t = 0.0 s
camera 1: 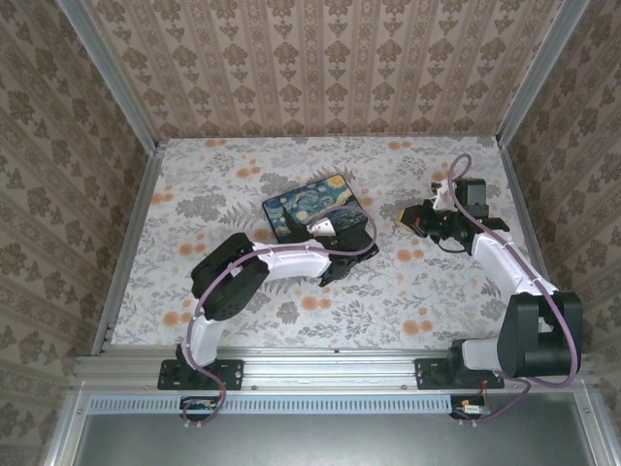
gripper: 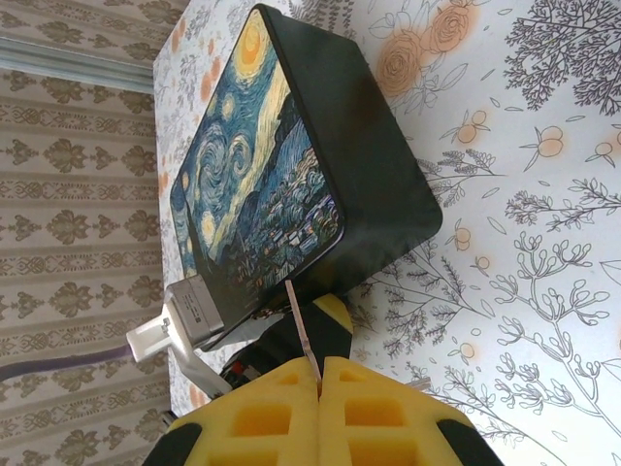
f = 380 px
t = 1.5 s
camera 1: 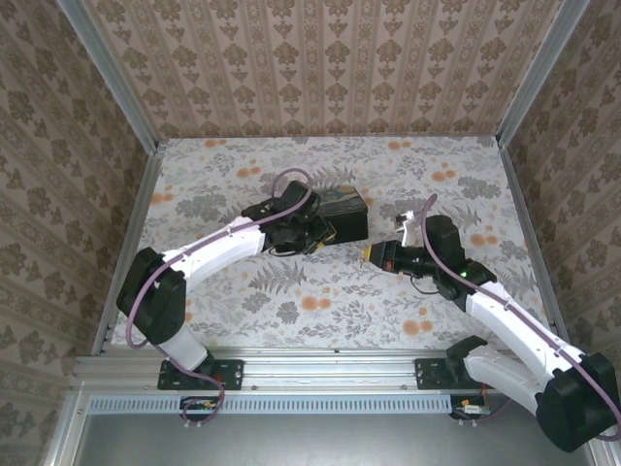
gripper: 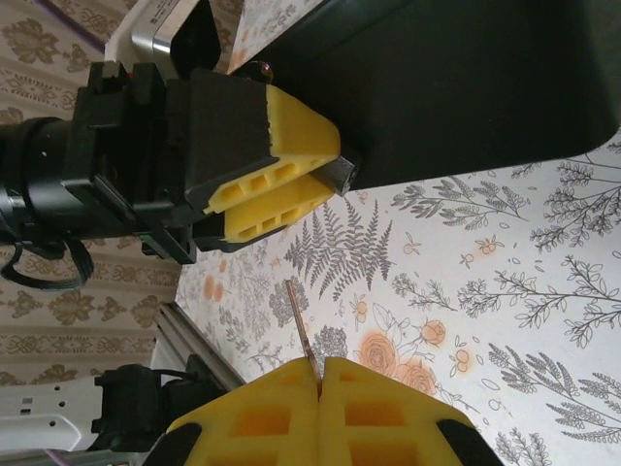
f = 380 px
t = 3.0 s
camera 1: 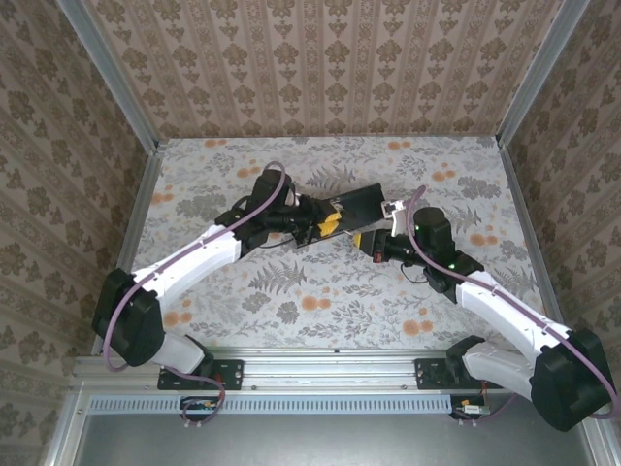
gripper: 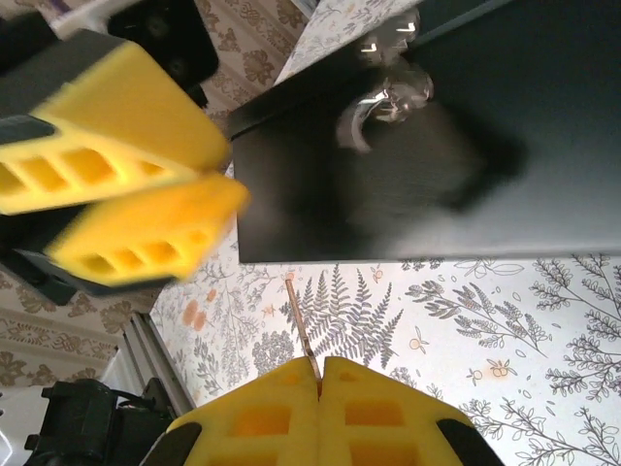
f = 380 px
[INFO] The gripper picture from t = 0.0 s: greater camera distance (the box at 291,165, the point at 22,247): The point at 22,247
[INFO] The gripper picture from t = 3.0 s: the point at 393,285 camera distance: 32.6 cm
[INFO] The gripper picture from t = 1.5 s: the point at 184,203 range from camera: 14.6 cm
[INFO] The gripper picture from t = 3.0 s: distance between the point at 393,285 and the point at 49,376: 68.1 cm
